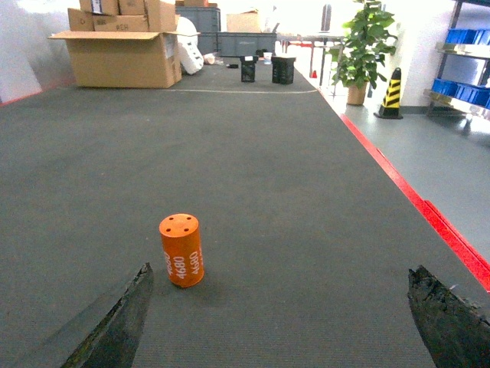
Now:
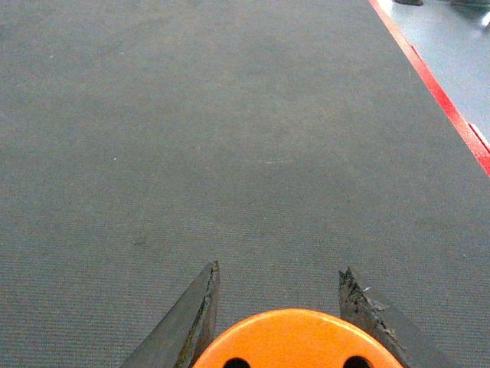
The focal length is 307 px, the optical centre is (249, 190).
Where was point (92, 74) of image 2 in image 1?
[130, 184]
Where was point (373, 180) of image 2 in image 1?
[345, 244]
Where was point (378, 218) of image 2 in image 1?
[349, 269]
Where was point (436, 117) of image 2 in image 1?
[397, 197]
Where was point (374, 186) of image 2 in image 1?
[346, 248]
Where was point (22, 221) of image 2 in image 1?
[80, 282]
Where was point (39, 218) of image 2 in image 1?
[92, 279]
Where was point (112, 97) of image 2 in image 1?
[145, 198]
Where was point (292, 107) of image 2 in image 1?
[281, 197]
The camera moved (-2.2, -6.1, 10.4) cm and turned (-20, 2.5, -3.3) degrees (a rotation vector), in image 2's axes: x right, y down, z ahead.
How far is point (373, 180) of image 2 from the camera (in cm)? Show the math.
In image 1: (345, 244)
Lens distortion: small
With the camera's turn undone = (345, 244) rotated by (20, -2.5, 3.3) degrees = (330, 141)
Disparity in x = 330 - 373 = -43 px
Pixels from centre = 330 - 249 = 81 px
Depth = (focal length · move right - pixels from centre · move ahead) / disparity = (307 · (-2.2) - 81 · 10.4) / (-43) = (-675.4 - 842.4) / (-43) = -1517.8 / (-43) = 35.3 cm
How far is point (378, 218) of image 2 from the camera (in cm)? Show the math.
In image 1: (349, 269)
Lens distortion: small
With the camera's turn undone = (349, 269) rotated by (20, -2.5, 3.3) degrees = (330, 165)
Disparity in y = 165 - 218 = -53 px
Pixels from centre = 165 - 190 = -25 px
Depth = (focal length · move down - pixels from centre · move ahead) / disparity = (307 · (-6.1) - (-25) · 10.4) / (-53) = (-1872.7 - (-260)) / (-53) = -1612.7 / (-53) = 30.4 cm
